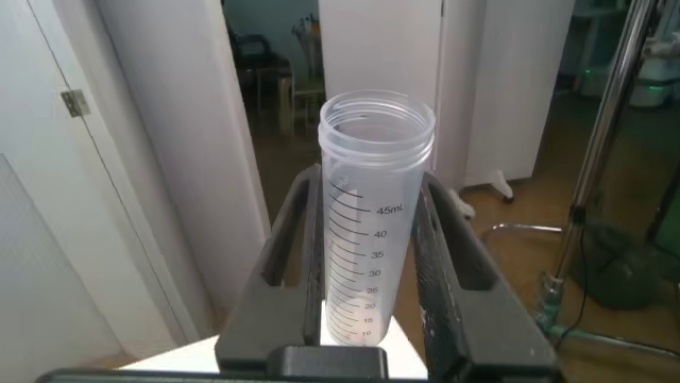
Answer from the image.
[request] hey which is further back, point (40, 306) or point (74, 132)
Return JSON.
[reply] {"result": "point (40, 306)"}
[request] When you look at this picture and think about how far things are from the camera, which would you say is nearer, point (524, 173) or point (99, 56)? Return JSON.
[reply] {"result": "point (99, 56)"}
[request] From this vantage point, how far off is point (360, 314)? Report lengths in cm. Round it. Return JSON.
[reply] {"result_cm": 14}
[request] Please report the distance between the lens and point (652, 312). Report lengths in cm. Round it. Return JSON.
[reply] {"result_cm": 111}
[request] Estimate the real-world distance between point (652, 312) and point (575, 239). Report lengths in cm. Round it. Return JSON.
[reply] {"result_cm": 66}
